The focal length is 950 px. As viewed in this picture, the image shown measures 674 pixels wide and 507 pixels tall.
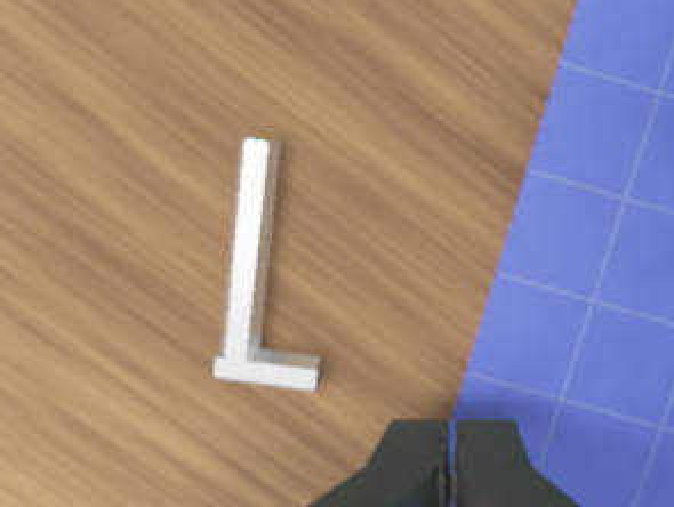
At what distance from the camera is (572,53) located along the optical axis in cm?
14.5

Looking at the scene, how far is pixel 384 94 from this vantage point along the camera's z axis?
0.503ft

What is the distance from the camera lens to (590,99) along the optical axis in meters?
0.15

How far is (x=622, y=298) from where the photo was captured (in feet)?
0.49

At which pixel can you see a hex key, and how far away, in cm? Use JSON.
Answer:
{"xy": [252, 282], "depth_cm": 15.7}
